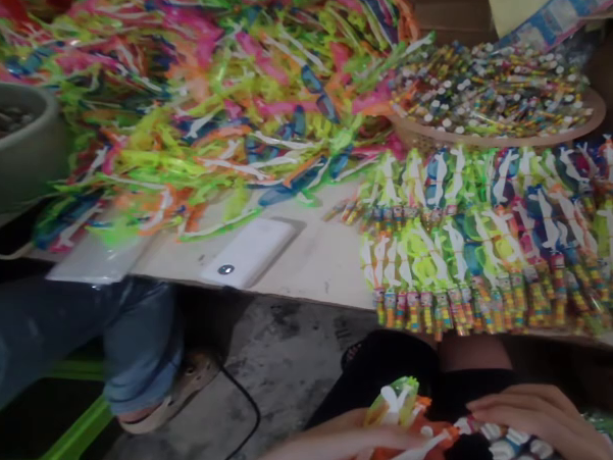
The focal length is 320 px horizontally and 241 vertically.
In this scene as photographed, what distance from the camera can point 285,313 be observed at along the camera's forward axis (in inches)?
40.56

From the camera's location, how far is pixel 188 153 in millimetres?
665

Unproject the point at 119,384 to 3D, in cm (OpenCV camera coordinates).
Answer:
(-39.5, 45.2, 77.7)

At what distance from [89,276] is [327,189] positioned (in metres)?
0.396

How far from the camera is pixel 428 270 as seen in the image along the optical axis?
37.9cm

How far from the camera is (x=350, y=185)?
62.3 centimetres

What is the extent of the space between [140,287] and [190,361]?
318 mm

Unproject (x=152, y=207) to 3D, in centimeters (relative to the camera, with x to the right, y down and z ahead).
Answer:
(-23.2, -4.1, 60.6)

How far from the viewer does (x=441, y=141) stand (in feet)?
1.634

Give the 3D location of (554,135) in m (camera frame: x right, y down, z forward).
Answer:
(0.370, -0.193, 0.436)

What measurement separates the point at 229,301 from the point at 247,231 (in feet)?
1.954

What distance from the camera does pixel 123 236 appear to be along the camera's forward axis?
0.576m

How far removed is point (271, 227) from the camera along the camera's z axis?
0.520 meters

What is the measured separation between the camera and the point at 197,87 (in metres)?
0.650

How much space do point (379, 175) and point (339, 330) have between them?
66.0cm

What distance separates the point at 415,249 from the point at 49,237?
0.557m

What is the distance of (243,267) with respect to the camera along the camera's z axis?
1.547 feet
